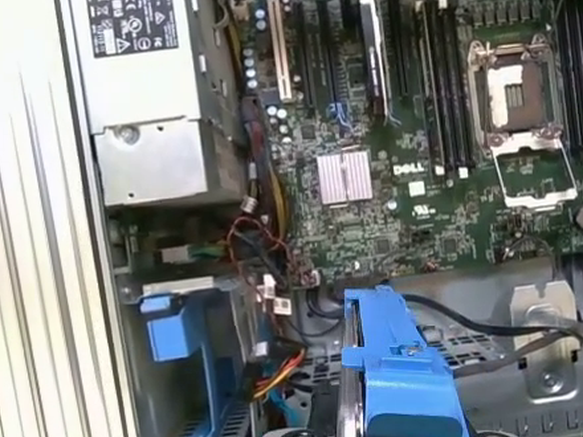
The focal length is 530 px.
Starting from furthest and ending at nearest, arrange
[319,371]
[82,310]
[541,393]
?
1. [82,310]
2. [319,371]
3. [541,393]

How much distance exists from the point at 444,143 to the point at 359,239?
0.362ft

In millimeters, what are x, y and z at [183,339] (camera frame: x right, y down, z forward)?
(-67, 76, 331)

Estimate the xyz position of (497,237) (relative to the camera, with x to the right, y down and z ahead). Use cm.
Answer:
(18.3, 1.7, 45.0)

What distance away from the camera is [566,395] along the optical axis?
36.1 centimetres

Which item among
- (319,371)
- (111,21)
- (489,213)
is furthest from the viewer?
(489,213)

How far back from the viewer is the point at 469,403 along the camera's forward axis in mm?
364

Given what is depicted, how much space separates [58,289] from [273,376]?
292 mm

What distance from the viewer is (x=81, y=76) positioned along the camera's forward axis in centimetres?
32.5

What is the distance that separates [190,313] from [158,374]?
0.187ft

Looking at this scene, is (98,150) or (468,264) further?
(468,264)

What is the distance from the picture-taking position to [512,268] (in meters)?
0.455

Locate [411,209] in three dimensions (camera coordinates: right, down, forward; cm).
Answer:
(10.6, -0.7, 45.6)

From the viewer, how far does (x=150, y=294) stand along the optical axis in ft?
1.090

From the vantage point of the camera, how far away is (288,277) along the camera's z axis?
1.438 feet

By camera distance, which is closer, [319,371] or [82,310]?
[319,371]

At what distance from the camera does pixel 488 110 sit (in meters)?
0.447

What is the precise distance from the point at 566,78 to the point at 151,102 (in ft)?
1.145

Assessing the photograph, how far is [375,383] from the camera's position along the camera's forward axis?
10.8 centimetres

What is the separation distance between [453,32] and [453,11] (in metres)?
0.018

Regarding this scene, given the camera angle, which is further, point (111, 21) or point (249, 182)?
point (249, 182)

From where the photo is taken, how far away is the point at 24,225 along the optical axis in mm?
509

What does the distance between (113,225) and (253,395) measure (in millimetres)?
141
